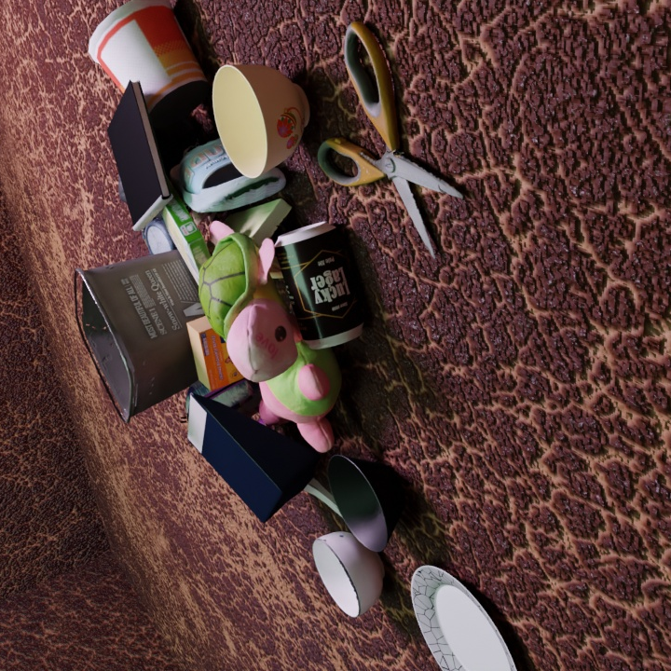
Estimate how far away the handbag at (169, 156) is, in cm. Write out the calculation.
Edges: (192, 111), (135, 230)
Physical size across the view ~ 19.1 cm
Apparent size = sqrt((192 - 135)**2 + (230 - 111)**2) = 132 px
Focal length ~ 860 px
Depth = focal length * physical size / apparent size = 860 * 19.1 / 132 = 124.4 cm
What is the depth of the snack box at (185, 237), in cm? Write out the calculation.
Edges: (163, 208), (199, 276)
Physical size across the view ~ 10.3 cm
Apparent size = sqrt((199 - 163)**2 + (276 - 208)**2) = 77 px
Depth = focal length * physical size / apparent size = 860 * 10.3 / 77 = 115.0 cm
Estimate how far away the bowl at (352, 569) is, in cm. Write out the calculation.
Edges: (322, 535), (367, 611)
Physical size across the view ~ 11.9 cm
Apparent size = sqrt((367 - 322)**2 + (611 - 535)**2) = 88 px
Depth = focal length * physical size / apparent size = 860 * 11.9 / 88 = 116.3 cm
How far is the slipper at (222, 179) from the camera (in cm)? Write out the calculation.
Edges: (173, 175), (284, 175)
Physical size across the view ~ 13.8 cm
Apparent size = 284 - 173 = 111 px
Depth = focal length * physical size / apparent size = 860 * 13.8 / 111 = 106.9 cm
